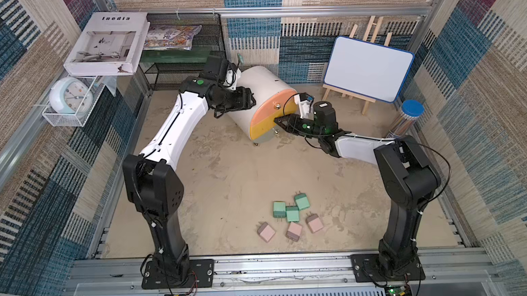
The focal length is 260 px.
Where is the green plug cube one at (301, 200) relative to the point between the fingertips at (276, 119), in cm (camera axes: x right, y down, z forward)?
7.9, 27.0, -6.5
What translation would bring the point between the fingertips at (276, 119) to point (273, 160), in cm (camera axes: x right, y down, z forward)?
-0.7, 15.7, 5.3
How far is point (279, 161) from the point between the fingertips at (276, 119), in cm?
17.2
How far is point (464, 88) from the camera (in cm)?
84.0
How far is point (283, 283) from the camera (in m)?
0.744
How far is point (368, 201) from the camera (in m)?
0.890
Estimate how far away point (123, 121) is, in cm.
107.4
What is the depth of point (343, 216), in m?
0.854
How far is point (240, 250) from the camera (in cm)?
79.1
